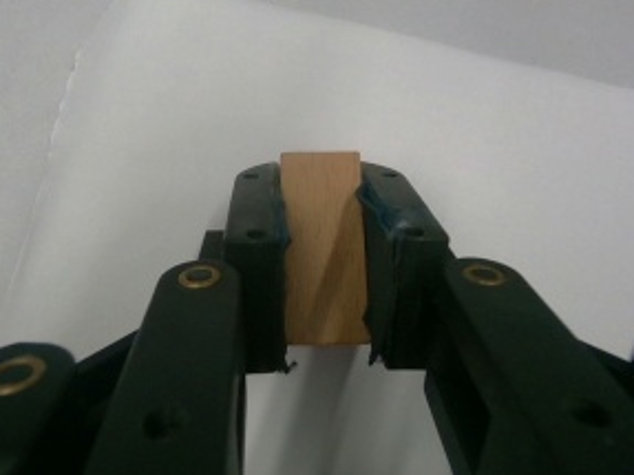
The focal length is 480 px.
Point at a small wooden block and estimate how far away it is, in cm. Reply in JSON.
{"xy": [325, 246], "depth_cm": 9.7}
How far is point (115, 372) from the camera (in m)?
0.072
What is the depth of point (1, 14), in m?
0.124
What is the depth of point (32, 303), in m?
0.109
